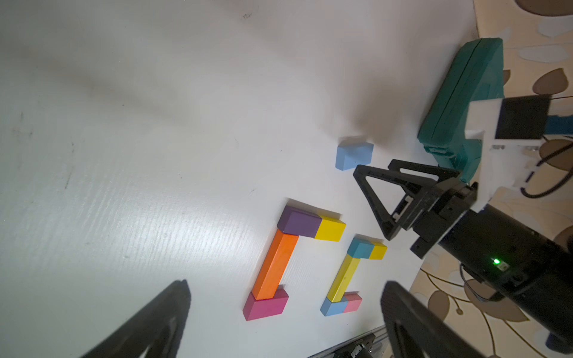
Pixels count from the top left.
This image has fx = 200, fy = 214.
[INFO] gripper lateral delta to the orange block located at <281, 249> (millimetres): 6 left
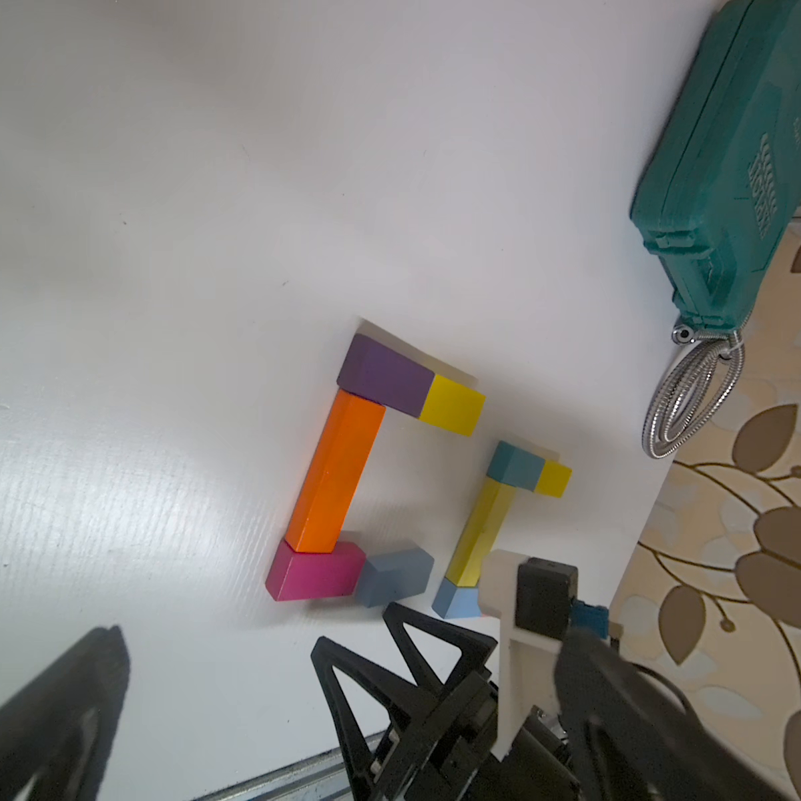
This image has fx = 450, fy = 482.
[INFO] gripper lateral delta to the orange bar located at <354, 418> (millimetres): 7 right
